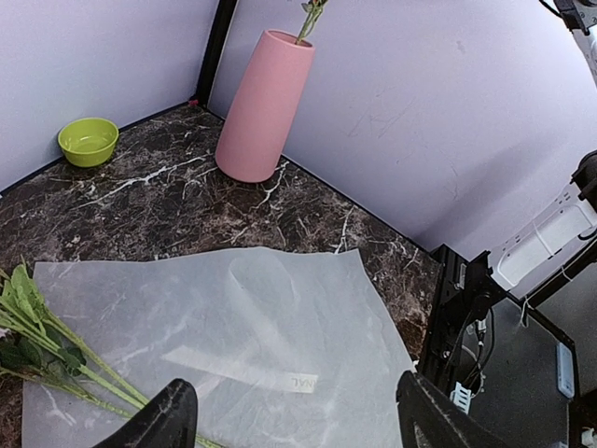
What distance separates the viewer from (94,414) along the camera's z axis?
0.861 ft

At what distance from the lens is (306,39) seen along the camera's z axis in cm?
61.0

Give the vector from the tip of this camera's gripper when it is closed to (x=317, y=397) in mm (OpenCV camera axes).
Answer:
(33, 167, 280)

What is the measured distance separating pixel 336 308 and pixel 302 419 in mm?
177

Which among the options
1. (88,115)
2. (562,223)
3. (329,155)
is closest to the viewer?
(562,223)

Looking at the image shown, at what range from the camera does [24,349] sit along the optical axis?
0.24 m

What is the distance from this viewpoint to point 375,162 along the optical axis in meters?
0.69

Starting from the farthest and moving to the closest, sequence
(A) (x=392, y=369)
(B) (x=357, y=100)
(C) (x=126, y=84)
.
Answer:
1. (B) (x=357, y=100)
2. (C) (x=126, y=84)
3. (A) (x=392, y=369)

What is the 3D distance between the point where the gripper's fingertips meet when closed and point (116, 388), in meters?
0.30

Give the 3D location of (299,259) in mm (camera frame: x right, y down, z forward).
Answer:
(15, 55, 511)

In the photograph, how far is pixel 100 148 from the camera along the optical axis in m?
0.51

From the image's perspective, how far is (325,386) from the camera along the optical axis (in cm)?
38.3

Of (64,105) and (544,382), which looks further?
(544,382)

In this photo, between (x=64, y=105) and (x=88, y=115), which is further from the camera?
(x=88, y=115)

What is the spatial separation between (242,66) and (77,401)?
74.6cm

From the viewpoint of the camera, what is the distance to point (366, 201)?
75.3 cm

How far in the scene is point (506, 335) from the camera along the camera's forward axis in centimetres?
56.9

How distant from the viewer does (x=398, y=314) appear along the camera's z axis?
515mm

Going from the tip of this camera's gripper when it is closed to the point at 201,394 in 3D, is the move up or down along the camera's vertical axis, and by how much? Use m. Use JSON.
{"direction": "down", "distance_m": 0.142}

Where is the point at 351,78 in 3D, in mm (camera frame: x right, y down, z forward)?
(128, -307, 618)

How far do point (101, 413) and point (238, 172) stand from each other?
0.45m

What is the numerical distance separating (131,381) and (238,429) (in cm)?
13.4

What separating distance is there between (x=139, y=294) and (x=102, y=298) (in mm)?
52

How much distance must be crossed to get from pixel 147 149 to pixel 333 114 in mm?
401

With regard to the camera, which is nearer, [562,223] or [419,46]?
[562,223]

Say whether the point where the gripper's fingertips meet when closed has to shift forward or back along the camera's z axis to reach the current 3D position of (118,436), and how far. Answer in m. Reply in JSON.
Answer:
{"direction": "back", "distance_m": 0.035}

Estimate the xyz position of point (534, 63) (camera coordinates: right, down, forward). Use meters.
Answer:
(0.453, -0.300, 0.418)
